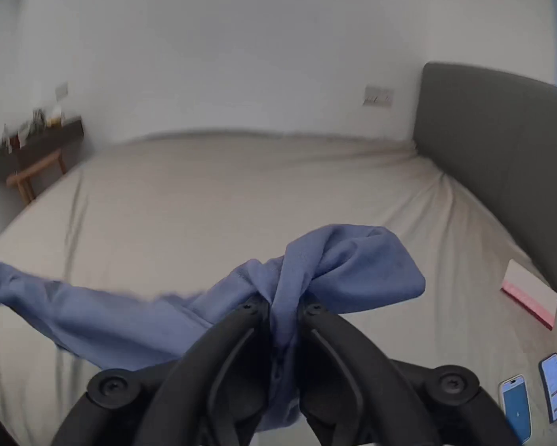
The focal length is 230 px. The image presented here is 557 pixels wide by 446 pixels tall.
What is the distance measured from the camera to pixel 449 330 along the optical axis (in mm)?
317

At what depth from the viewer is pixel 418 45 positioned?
828 millimetres

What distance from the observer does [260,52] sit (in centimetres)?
94.0

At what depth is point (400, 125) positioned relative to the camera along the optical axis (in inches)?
45.04

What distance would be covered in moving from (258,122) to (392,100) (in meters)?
0.79

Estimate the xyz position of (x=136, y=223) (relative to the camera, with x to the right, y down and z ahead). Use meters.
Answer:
(-0.412, 0.009, 0.573)

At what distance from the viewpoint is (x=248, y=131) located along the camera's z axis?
1.22 meters

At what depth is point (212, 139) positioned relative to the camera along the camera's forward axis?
1.15 metres

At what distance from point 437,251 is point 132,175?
110.6 centimetres

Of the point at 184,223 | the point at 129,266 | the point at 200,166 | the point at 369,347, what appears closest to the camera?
the point at 369,347

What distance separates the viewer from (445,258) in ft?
1.50

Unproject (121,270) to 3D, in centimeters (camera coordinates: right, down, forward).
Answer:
(-36.2, 11.7, 43.6)

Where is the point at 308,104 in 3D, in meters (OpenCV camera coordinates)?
(0.166, -0.648, 1.113)

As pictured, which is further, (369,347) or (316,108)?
(316,108)

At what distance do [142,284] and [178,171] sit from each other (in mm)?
546

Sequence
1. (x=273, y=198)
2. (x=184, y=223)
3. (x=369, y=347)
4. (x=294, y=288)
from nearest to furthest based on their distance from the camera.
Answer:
(x=369, y=347) → (x=294, y=288) → (x=184, y=223) → (x=273, y=198)

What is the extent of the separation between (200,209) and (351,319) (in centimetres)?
48.6

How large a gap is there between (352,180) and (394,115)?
730 millimetres

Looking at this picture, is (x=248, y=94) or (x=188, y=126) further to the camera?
(x=188, y=126)

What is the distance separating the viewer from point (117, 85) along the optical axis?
1.00 meters

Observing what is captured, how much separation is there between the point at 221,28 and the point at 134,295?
48.92 inches

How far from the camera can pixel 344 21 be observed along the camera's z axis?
2.650ft

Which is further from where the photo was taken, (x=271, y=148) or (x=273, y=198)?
(x=271, y=148)
